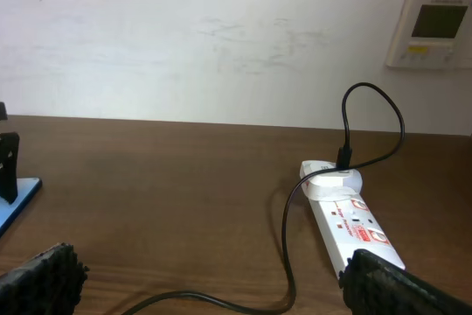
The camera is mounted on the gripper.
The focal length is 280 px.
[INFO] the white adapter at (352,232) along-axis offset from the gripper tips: 7 inches
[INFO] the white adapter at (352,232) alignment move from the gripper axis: right 6 inches, down 5 inches
